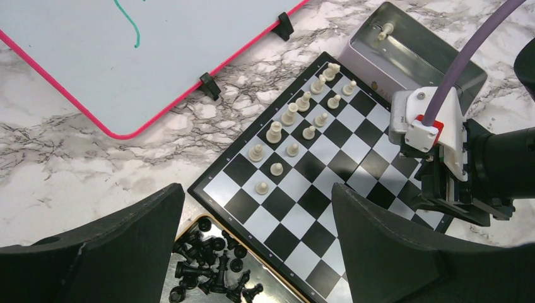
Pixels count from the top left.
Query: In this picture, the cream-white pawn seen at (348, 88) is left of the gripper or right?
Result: right
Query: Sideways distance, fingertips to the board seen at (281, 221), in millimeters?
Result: 22 millimeters to the right
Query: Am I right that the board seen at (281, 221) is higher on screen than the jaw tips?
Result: no
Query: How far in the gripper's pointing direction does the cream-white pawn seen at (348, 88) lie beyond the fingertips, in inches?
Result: 9.4 inches
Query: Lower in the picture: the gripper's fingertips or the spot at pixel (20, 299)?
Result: the spot at pixel (20, 299)
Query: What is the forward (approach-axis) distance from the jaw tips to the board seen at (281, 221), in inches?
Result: 2.7 inches
